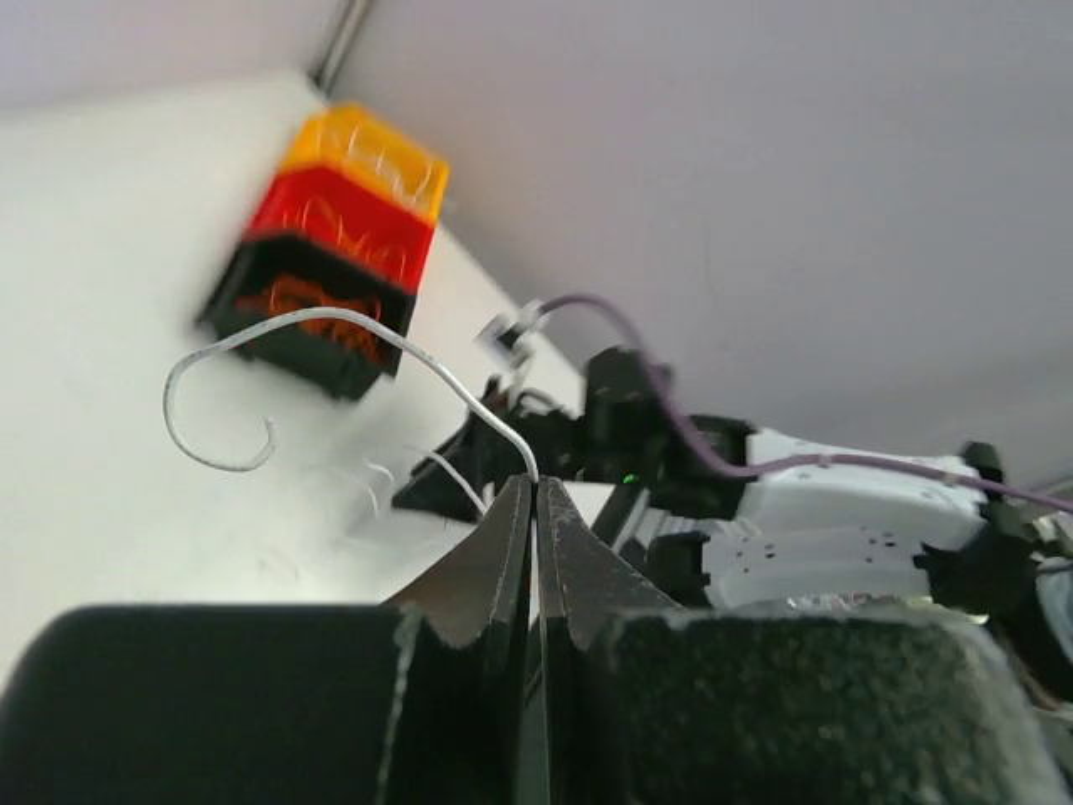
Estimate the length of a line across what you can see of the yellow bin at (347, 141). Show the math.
Physical size ≈ 18.2 cm
Opposite edges: (300, 131), (447, 183)
Size in the image = √((447 − 300)² + (183 − 131)²) = 156 px
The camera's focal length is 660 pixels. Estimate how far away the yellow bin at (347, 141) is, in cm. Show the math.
Depth = focal length × physical size ÷ size in the image = 660 × 18.2 ÷ 156 = 77.0 cm
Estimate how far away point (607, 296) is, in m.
0.910
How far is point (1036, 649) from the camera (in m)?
1.728
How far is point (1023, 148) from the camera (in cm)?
62.2
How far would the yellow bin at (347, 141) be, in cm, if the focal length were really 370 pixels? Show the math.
Depth = focal length × physical size ÷ size in the image = 370 × 18.2 ÷ 156 = 43.2 cm
